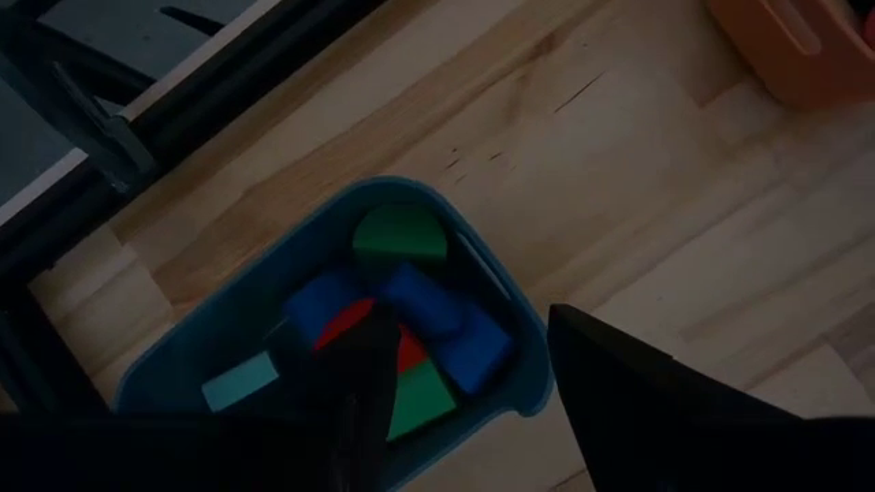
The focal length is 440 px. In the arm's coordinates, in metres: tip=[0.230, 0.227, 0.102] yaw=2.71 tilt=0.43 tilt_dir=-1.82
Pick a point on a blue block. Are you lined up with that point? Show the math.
Blue block: at (469, 356)
Spot straight below the gripper: (480, 308)
Offset right in the picture ≈ -0.005 m
Offset up in the picture ≈ -0.020 m
Picture right, in the arm's axes = (cos(yaw), sin(yaw)) = (cos(2.71), sin(2.71)) = (-0.908, 0.418)
Picture up, in the arm's axes = (-sin(yaw), cos(yaw)) = (-0.418, -0.908)
Move = offset right × picture right + offset up × picture up = -0.005 × (-0.908, 0.418) + (-0.020) × (-0.418, -0.908) = (0.013, 0.016) m
Target = tip + move = (0.230, 0.227) + (0.013, 0.016) = (0.243, 0.243) m
Length of the move = √(0.013² + 0.016²) = 0.021 m
Lined up (within 0.02 m)? 0.021 ≥ 0.02, so no
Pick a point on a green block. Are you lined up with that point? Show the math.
Green block: at (399, 231)
Spot straight below the gripper: (480, 308)
Offset right in the picture ≈ -0.032 m
Offset up in the picture ≈ 0.031 m
Picture right, in the arm's axes = (cos(yaw), sin(yaw)) = (cos(2.71), sin(2.71)) = (-0.908, 0.418)
Picture up, in the arm's axes = (-sin(yaw), cos(yaw)) = (-0.418, -0.908)
Move = offset right × picture right + offset up × picture up = -0.032 × (-0.908, 0.418) + 0.031 × (-0.418, -0.908) = (0.016, -0.042) m
Target = tip + move = (0.230, 0.227) + (0.016, -0.042) = (0.246, 0.185) m
Length of the move = √(0.016² + (-0.042)²) = 0.045 m
Lined up (within 0.02 m)? 0.045 ≥ 0.02, so no
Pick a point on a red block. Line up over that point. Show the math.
Red block: at (412, 353)
Spot straight below the gripper: (480, 308)
Offset right in the picture ≈ -0.028 m
Offset up in the picture ≈ -0.017 m
Picture right, in the arm's axes = (cos(yaw), sin(yaw)) = (cos(2.71), sin(2.71)) = (-0.908, 0.418)
Picture up, in the arm's axes = (-sin(yaw), cos(yaw)) = (-0.418, -0.908)
Move = offset right × picture right + offset up × picture up = -0.028 × (-0.908, 0.418) + (-0.017) × (-0.418, -0.908) = (0.033, 0.004) m
Target = tip + move = (0.230, 0.227) + (0.033, 0.004) = (0.263, 0.231) m
Length of the move = √(0.033² + 0.004²) = 0.033 m
Lined up before moving (within 0.02 m)? 0.033 ≥ 0.02, so no
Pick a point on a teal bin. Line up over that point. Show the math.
Teal bin: at (216, 336)
Spot straight below the gripper: (480, 308)
Offset right in the picture ≈ -0.113 m
Offset up in the picture ≈ -0.012 m
Picture right, in the arm's axes = (cos(yaw), sin(yaw)) = (cos(2.71), sin(2.71)) = (-0.908, 0.418)
Picture up, in the arm's axes = (-sin(yaw), cos(yaw)) = (-0.418, -0.908)
Move = offset right × picture right + offset up × picture up = -0.113 × (-0.908, 0.418) + (-0.012) × (-0.418, -0.908) = (0.108, -0.036) m
Target = tip + move = (0.230, 0.227) + (0.108, -0.036) = (0.338, 0.191) m
Length of the move = √(0.108² + (-0.036)²) = 0.114 m
Lined up before moving (within 0.02 m)? 0.114 ≥ 0.02, so no
